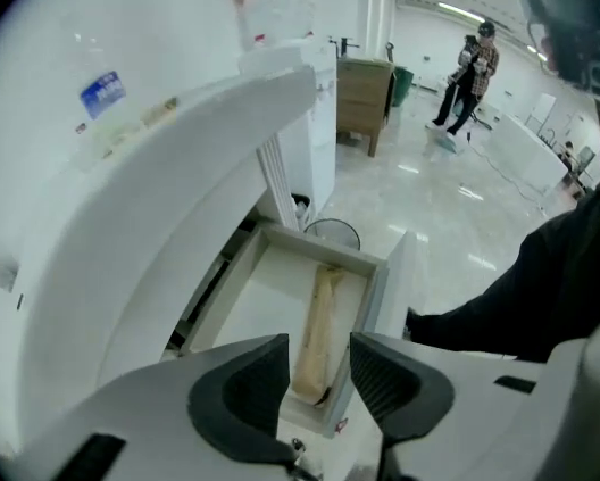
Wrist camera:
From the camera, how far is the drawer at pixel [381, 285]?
Around 213 mm
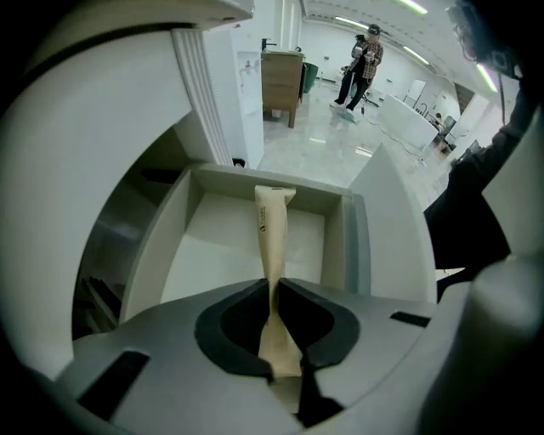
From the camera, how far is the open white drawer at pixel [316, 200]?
Around 174 mm
